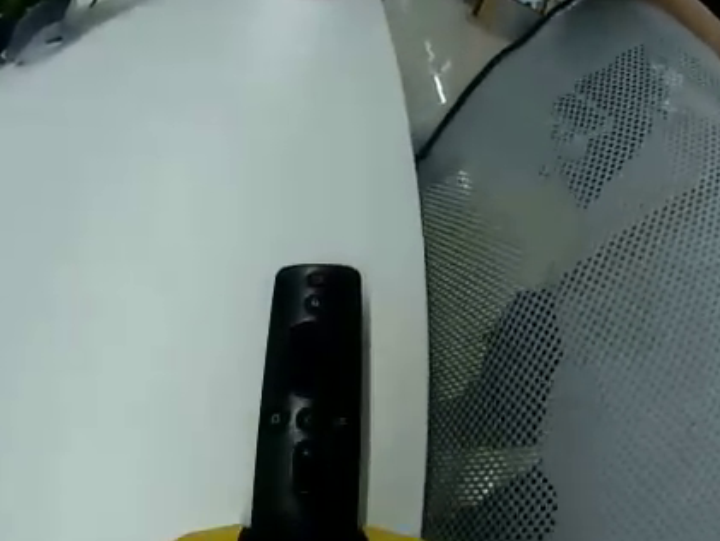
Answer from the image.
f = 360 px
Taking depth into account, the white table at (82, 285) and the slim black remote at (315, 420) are 133 mm apart.
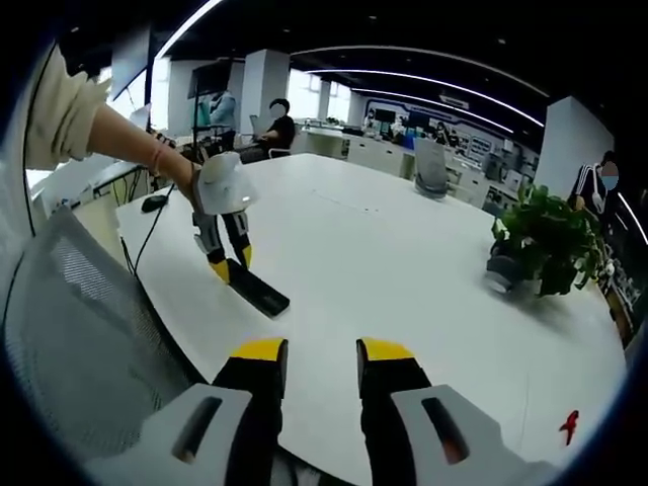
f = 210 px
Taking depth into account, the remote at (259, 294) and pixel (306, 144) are 3552 mm apart.
